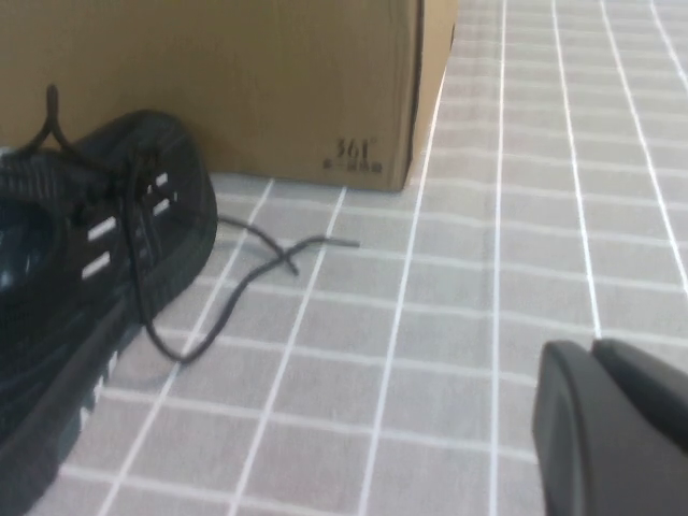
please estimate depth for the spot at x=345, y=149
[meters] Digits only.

0.394

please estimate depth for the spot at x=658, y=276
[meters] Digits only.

0.345

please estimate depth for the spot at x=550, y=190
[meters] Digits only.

0.407

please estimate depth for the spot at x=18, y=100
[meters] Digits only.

0.425

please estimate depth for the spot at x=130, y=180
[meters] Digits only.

0.315

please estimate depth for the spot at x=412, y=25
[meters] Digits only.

0.338

